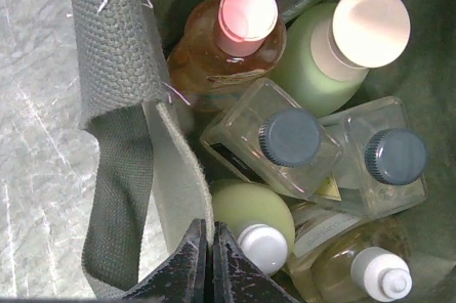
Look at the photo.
To pick up the white cap at pixel (x=381, y=272), how wide is it across, in centimeters? Tell me briefly.
4 cm, roughly.

Please estimate how far the white cap at pixel (x=381, y=272) lies from the pink cap at pixel (x=249, y=7). [centimeters] Tell me briefly.
Close to 17 cm.

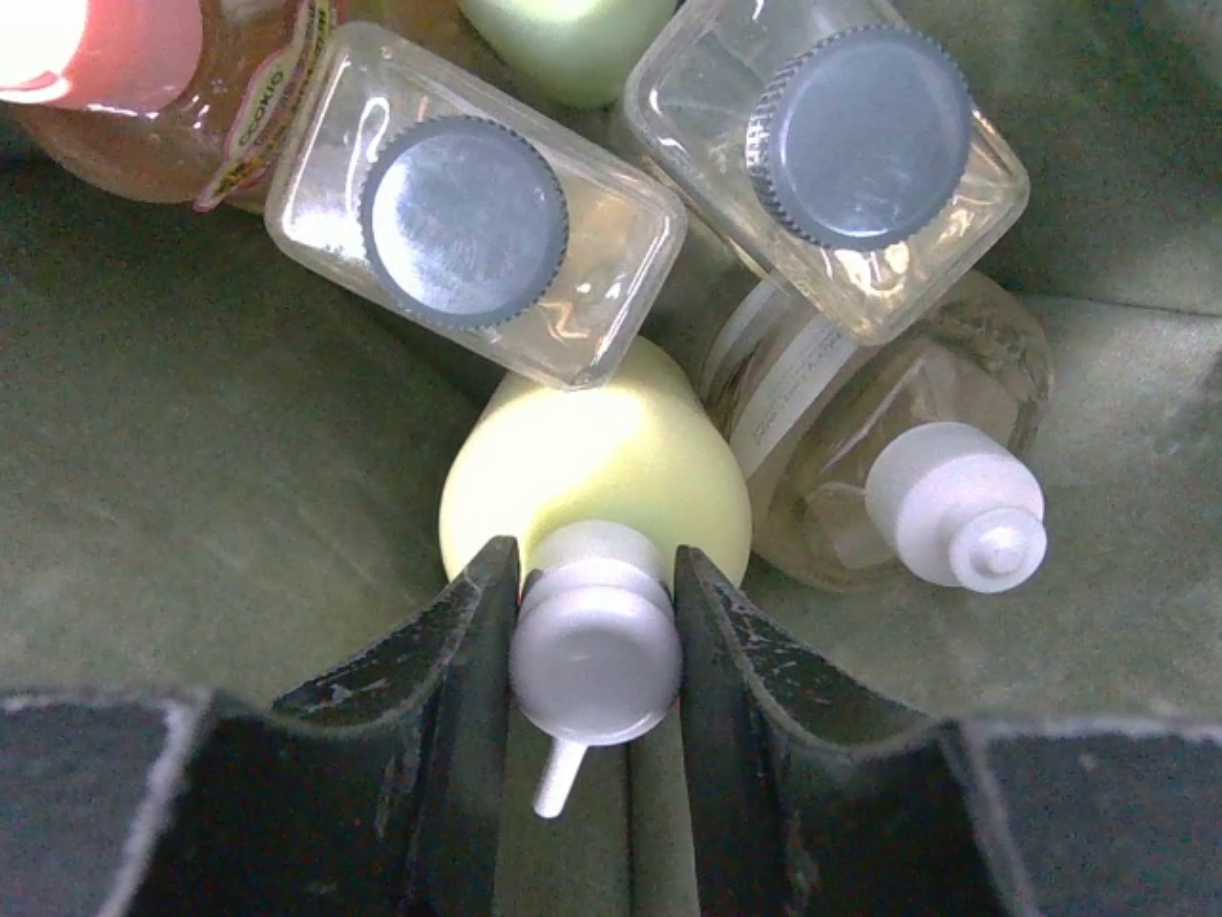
Please estimate how far the white cap at pixel (x=951, y=501) lies from the pink cap at pixel (x=69, y=52). [centimeters] Tell me briefly.
Close to 15 cm.

